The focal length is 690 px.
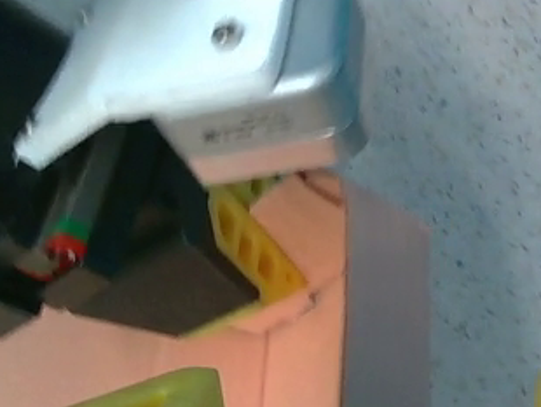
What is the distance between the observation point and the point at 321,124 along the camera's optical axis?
135 millimetres

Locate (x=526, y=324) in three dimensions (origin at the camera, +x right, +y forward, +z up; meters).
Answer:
(0.112, 0.293, -0.053)

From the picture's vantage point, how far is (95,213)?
157mm

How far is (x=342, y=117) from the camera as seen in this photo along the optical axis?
134 millimetres

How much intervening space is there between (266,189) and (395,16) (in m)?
0.175

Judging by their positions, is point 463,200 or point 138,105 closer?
point 138,105

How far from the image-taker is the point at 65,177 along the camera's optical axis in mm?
161

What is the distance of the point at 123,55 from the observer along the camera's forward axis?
0.146 meters

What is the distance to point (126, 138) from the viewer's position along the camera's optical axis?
0.167 meters

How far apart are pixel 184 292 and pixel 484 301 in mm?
153

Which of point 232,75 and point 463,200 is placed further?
point 463,200

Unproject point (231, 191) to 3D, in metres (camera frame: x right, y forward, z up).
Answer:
(-0.011, 0.199, 0.004)

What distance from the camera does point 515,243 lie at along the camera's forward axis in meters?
0.305

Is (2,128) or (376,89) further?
(376,89)

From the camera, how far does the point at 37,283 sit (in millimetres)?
166

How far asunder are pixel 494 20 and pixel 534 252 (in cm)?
12.7

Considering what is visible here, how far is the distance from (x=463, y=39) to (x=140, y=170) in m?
0.227
